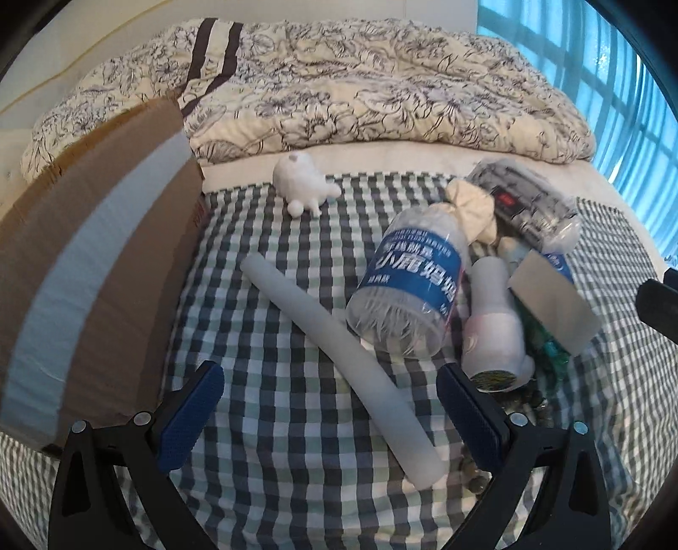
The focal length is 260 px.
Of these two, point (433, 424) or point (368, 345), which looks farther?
point (368, 345)

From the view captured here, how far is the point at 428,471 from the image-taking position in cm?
11.5

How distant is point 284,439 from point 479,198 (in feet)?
0.801

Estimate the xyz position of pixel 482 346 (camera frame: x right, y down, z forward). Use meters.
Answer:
(0.090, 0.033, 0.131)

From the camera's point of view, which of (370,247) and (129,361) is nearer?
(129,361)

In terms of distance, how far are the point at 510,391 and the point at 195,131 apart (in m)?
0.502

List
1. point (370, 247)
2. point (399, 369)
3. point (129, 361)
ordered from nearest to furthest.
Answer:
point (129, 361)
point (399, 369)
point (370, 247)

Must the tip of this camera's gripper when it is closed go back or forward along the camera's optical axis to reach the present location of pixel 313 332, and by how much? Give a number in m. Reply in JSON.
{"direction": "forward", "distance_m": 0.042}

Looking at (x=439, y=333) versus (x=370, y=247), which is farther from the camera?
(x=370, y=247)

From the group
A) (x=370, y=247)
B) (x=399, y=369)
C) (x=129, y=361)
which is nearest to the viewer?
(x=129, y=361)

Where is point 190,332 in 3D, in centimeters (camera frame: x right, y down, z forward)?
(-10.5, 3.2, 17.6)

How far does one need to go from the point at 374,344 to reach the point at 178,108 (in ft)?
0.867

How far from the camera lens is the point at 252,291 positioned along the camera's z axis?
20.0cm

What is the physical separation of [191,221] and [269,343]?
0.457 ft

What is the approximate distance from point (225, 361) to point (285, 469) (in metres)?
0.082

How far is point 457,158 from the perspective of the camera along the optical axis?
32.1cm

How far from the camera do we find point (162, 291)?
6.24 inches

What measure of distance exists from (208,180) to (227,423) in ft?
1.058

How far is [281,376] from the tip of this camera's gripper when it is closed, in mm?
45

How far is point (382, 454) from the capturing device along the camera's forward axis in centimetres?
12.5

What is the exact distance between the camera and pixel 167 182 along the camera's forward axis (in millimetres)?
164

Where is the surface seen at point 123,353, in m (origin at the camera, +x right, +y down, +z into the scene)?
(-0.113, 0.035, 0.108)

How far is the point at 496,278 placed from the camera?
162mm

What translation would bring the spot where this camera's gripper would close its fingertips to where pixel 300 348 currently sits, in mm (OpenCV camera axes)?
(-19, 4, 38)

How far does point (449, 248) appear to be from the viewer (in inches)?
5.68

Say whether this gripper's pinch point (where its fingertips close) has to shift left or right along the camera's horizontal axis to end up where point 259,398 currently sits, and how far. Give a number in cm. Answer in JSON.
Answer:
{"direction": "left", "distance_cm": 4.3}

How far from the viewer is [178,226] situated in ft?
0.608
